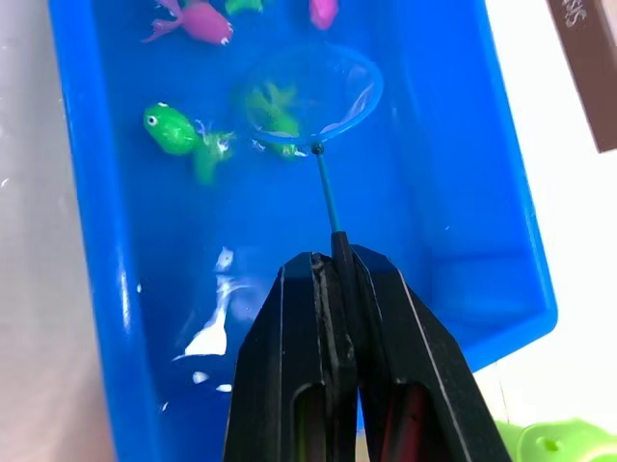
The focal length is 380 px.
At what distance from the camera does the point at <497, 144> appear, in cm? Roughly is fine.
19 cm
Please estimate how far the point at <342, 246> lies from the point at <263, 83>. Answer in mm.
122 mm
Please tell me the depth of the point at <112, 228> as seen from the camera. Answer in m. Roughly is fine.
0.09 m
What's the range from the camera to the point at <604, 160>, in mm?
406 mm
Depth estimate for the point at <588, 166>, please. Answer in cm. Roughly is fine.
39 cm
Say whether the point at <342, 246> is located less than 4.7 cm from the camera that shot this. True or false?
false
